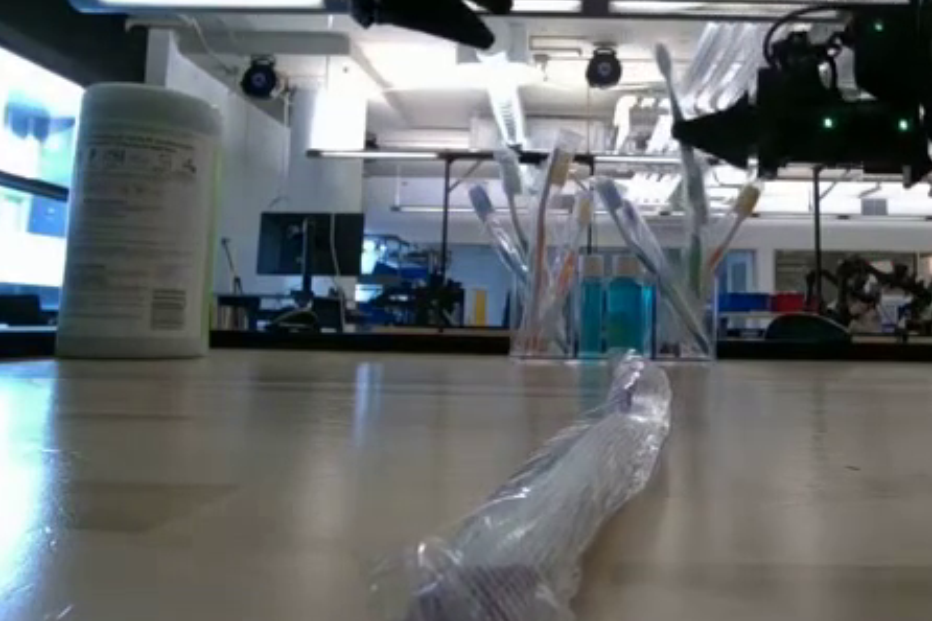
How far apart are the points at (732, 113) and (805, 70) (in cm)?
6.9
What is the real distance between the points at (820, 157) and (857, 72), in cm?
7.9
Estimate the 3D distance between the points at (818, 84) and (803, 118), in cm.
3.4
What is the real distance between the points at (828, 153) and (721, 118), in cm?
9.6
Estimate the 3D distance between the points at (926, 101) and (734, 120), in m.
0.15
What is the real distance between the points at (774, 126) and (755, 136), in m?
0.02
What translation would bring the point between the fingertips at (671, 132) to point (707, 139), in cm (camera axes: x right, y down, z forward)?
2.8, 1.0, -2.5
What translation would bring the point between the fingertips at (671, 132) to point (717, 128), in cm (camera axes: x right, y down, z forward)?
3.7, 0.1, -2.5
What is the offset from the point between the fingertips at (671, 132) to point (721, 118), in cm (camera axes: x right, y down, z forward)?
4.0, -0.8, -2.9
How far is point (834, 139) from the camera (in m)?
0.58
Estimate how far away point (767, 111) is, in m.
0.53
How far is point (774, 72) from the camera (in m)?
0.53
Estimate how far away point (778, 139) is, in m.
0.53
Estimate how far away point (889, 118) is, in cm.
56.4
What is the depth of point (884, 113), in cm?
56.5
